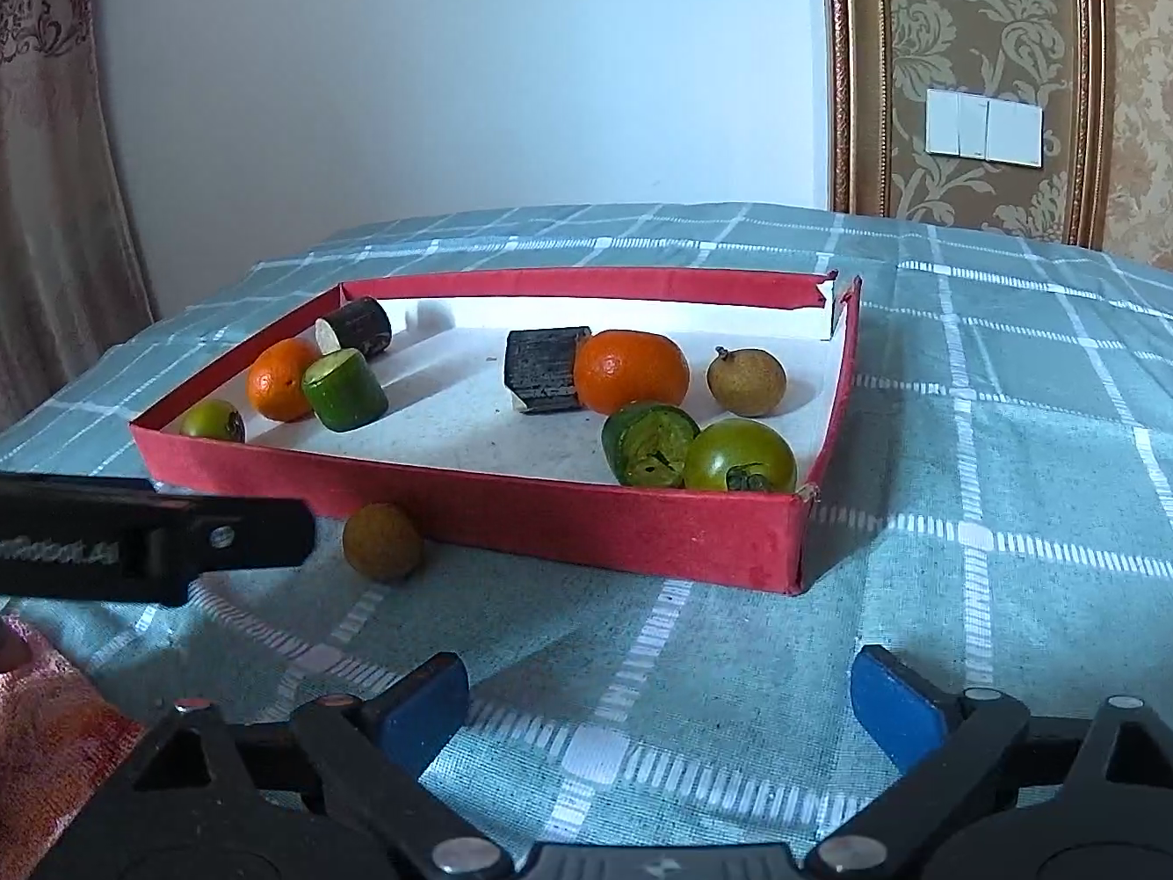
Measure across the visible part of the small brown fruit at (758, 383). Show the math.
Real span ≈ 3.2 cm
Edges: (706, 382), (787, 384)
Apparent span = √((787 - 706)² + (384 - 382)²) = 81 px
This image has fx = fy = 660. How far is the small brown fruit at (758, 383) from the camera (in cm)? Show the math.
Distance from the camera = focal length × real span / apparent span = 660 × 3.2 / 81 = 26.1 cm
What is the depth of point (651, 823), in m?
0.132
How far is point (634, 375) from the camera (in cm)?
24.1
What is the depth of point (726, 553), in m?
0.180
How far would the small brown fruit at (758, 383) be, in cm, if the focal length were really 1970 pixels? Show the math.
Distance from the camera = focal length × real span / apparent span = 1970 × 3.2 / 81 = 77.8 cm
